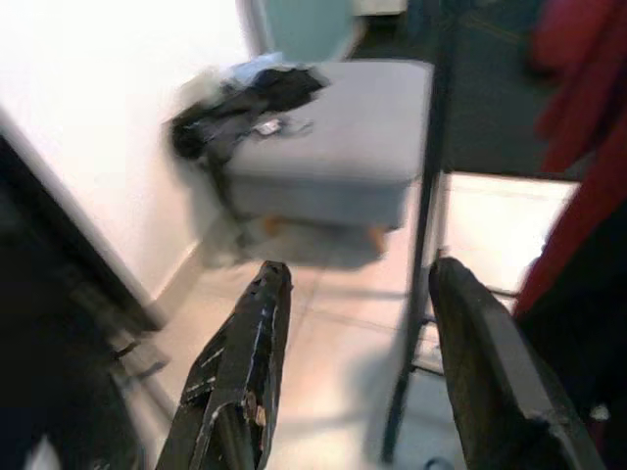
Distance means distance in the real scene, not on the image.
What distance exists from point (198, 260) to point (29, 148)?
502 mm

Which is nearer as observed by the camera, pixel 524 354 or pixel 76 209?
pixel 524 354

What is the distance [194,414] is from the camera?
0.06 metres

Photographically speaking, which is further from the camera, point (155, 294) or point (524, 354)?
point (155, 294)

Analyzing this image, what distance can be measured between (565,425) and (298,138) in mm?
865

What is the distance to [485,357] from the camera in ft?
0.23

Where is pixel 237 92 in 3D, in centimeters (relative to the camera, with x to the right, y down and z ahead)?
(-19.0, -33.1, 96.3)

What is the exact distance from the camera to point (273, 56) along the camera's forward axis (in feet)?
3.55

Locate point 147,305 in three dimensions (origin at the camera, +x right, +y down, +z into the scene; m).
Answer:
(-0.390, 0.178, 0.915)

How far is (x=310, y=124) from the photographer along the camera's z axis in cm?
92.1

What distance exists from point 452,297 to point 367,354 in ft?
2.76

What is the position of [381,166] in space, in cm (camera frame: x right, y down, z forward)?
(13.5, -12.9, 82.2)

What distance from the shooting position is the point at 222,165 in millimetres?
864

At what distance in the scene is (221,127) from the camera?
87.8 cm

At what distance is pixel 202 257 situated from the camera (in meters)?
1.08

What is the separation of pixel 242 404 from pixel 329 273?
0.99 m

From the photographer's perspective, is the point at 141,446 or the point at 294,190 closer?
the point at 141,446

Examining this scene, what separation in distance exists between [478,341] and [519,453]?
1.9 cm

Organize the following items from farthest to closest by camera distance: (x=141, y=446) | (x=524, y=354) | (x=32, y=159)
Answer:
(x=32, y=159), (x=141, y=446), (x=524, y=354)

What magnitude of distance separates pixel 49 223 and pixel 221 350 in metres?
0.77

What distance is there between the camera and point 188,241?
3.381 feet

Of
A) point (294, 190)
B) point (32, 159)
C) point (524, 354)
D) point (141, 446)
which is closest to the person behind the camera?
point (524, 354)

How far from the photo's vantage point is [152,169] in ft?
2.89
